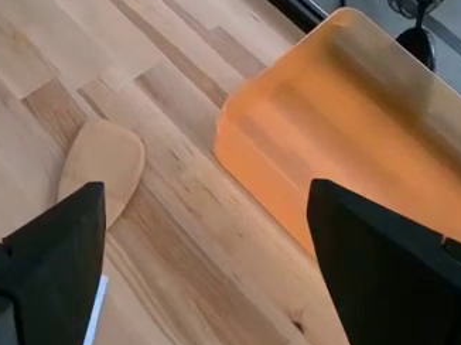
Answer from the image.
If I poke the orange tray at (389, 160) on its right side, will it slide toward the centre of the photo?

Yes.

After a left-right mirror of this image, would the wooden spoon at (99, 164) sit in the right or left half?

Right.

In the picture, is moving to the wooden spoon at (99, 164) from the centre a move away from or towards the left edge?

Towards.

